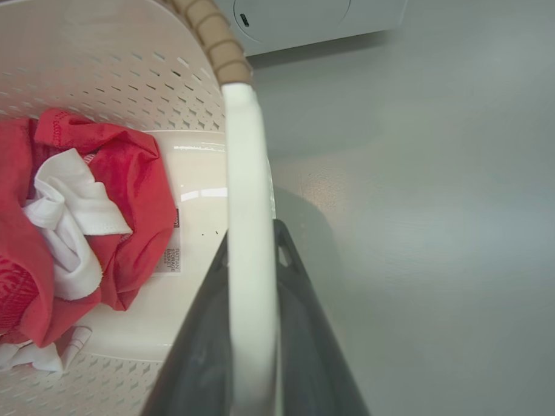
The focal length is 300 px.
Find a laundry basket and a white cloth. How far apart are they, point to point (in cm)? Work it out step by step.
Laundry basket: at (113, 50), depth ≈ 16.6 cm
White cloth: at (70, 210), depth ≈ 19.5 cm
Offset in the image plane ≈ 9.9 cm
Depth offset = 19.5 − 16.6 = 2.9 cm
Straight-line distance = √(offset in the image plane² + depth offset²) = √(9.9² + 2.9²) = 10.3 cm
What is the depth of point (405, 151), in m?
0.258
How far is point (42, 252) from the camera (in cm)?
17.8
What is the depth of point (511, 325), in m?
0.224
